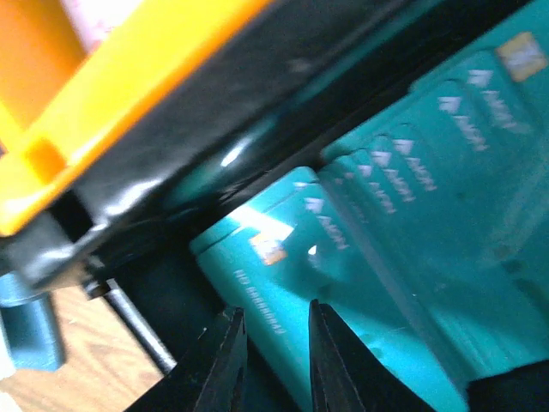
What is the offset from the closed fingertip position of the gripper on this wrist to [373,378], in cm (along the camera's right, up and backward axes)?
(1.6, 0.4, 3.9)

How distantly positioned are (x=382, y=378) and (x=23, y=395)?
212mm

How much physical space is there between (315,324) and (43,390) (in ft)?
0.578

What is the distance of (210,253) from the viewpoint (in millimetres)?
115

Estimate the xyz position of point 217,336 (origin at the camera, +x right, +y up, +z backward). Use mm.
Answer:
(-13, -28, -73)

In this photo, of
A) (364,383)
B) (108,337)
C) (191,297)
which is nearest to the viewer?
(364,383)

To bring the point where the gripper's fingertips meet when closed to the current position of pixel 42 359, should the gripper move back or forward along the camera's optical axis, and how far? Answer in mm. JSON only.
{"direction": "forward", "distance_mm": 70}

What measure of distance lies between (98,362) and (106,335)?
0.018 m

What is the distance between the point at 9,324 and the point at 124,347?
0.063m

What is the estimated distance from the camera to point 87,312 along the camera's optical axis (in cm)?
15.8

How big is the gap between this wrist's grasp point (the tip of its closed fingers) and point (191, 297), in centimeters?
3.2

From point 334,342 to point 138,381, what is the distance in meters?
0.130

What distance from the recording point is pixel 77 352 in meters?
0.165

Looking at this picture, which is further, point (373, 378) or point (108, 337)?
point (108, 337)

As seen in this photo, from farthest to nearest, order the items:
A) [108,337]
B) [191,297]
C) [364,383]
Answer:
[108,337] > [191,297] > [364,383]

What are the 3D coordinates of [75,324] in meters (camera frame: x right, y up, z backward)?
(-0.097, -0.057, -0.161)

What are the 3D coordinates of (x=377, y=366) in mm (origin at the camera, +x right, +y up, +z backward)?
(18, -29, -60)

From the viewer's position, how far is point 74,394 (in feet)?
0.562

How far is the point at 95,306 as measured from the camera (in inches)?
6.12

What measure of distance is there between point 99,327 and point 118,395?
0.120ft

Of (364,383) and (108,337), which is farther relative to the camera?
(108,337)

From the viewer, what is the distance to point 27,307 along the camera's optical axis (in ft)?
0.522

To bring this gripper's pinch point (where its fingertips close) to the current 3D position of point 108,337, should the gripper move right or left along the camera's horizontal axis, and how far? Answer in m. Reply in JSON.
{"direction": "left", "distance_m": 0.080}

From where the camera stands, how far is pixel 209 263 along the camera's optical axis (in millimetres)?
116

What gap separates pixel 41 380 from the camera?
0.574 feet

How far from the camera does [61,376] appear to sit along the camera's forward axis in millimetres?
171
